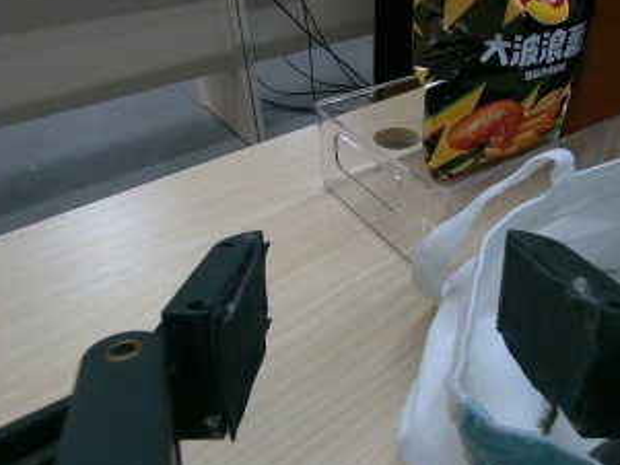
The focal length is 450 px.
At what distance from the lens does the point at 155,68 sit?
143.8 cm

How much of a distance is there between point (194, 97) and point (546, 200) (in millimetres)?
2206

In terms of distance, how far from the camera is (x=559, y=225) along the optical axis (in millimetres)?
240

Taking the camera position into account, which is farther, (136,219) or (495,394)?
(136,219)

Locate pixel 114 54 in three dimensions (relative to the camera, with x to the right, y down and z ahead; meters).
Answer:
(-0.572, -0.524, 1.359)

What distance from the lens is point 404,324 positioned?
281 mm

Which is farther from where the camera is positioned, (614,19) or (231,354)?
(614,19)

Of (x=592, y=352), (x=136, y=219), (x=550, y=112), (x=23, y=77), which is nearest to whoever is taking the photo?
(x=592, y=352)

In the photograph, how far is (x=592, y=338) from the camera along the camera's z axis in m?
0.067

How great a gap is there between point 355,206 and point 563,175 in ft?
0.653

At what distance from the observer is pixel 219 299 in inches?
2.94

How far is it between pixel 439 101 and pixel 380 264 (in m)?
0.147

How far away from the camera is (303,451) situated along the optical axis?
226 millimetres

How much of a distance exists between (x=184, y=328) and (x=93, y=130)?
2.172 m

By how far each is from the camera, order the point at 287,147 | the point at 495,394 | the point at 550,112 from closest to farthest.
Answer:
the point at 495,394 < the point at 550,112 < the point at 287,147

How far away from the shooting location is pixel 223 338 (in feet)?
0.236

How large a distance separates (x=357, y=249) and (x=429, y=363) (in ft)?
0.511

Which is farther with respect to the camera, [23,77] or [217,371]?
[23,77]

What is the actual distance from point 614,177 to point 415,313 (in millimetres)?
140

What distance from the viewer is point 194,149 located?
181.3 centimetres

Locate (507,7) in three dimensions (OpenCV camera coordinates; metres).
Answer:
(0.136, -0.156, 0.296)

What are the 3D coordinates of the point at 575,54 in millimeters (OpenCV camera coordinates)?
(204, -137, 325)

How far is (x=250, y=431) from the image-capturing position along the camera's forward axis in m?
0.237
